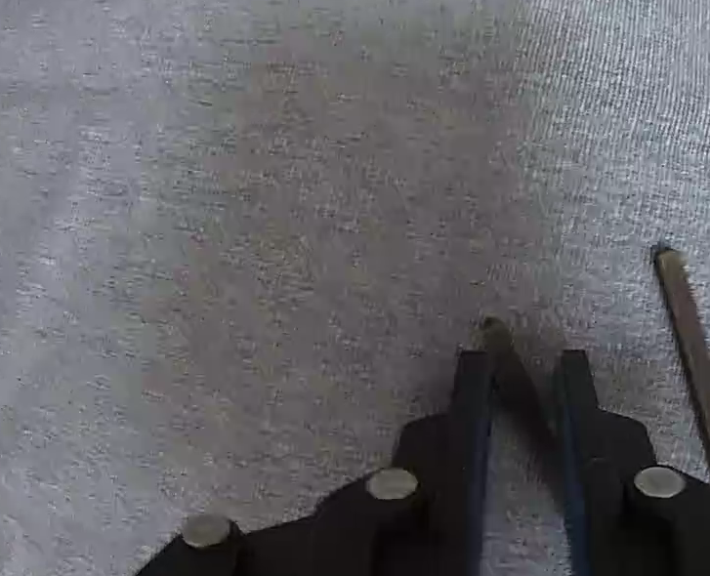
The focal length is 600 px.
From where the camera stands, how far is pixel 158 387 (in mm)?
145

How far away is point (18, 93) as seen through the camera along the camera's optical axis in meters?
0.174

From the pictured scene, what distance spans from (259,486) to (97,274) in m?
0.070

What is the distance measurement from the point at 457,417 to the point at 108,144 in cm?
12.4

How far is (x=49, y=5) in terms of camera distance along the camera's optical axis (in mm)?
179

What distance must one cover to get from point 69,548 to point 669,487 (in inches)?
5.96

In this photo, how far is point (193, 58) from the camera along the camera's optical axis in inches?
6.25

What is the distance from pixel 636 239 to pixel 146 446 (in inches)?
5.11

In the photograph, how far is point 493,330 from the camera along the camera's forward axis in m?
0.130

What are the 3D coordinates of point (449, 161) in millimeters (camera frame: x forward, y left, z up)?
(138, -22, 30)

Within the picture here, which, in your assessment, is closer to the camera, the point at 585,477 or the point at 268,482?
the point at 585,477

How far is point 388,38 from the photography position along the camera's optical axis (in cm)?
14.7

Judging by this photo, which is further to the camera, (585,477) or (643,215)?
(643,215)

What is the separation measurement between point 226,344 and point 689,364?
0.352 ft

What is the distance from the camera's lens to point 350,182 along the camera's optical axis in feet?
0.467

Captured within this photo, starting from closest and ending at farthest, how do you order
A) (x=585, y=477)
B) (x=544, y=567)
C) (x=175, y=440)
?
(x=585, y=477)
(x=544, y=567)
(x=175, y=440)

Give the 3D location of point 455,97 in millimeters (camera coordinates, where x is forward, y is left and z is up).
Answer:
(140, -24, 47)

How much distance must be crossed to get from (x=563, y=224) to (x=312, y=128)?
0.217 feet

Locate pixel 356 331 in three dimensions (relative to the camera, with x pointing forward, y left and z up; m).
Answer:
(0.136, 0.000, -0.010)

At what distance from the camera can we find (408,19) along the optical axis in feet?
0.482

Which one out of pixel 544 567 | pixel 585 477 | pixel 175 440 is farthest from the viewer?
pixel 175 440

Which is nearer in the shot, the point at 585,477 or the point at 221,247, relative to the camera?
the point at 585,477

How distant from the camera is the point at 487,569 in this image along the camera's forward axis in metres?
0.122
